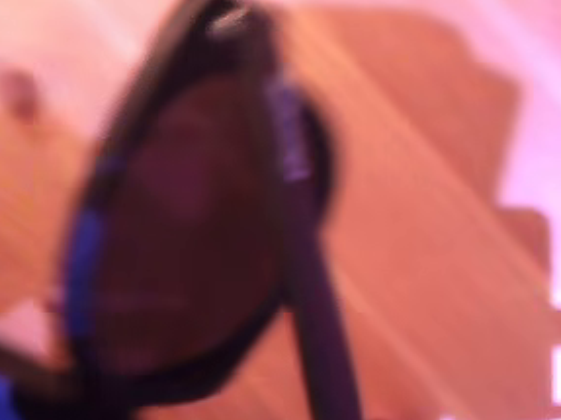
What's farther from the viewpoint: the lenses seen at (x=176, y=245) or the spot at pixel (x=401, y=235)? The spot at pixel (x=401, y=235).
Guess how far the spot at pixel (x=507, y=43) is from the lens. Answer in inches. Approx. 10.8 inches.
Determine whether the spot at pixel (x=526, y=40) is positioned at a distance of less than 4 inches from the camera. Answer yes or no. No.
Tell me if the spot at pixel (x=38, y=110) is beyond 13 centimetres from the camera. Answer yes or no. Yes.
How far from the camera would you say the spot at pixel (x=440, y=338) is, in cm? Approx. 26.9 centimetres.
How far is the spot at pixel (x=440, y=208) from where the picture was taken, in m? Approx. 0.272 metres.
